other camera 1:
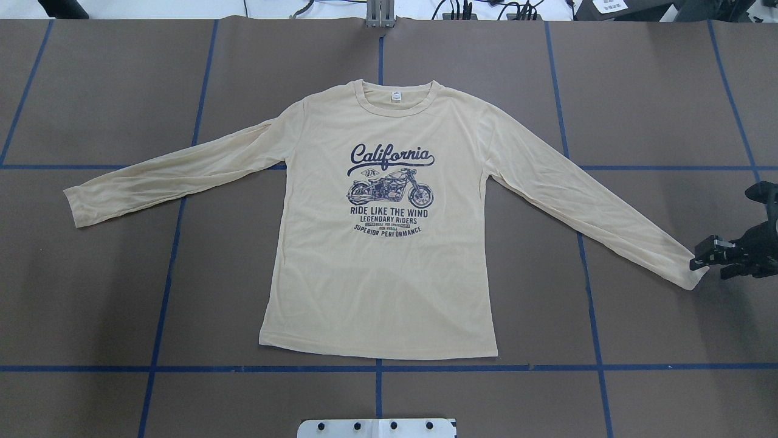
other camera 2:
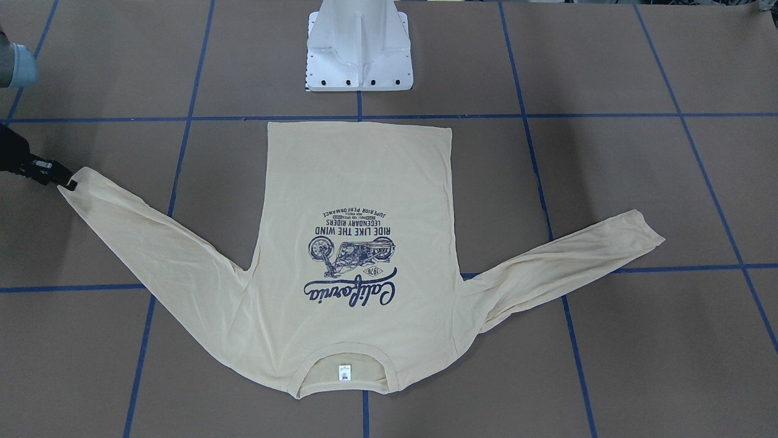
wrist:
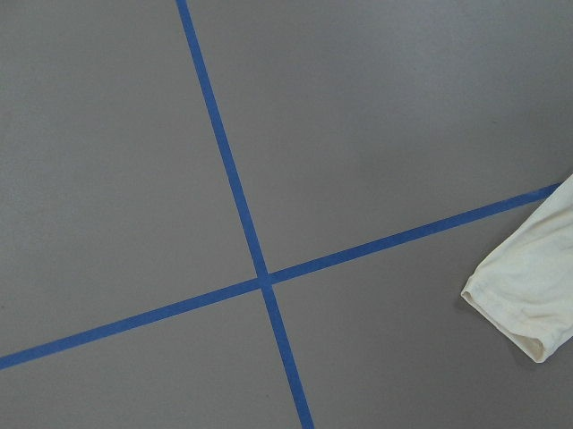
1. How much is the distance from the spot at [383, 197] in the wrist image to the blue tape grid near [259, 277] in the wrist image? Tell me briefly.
It comes to 13.8 cm.
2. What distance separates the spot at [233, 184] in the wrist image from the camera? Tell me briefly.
It's 39.1 cm away.
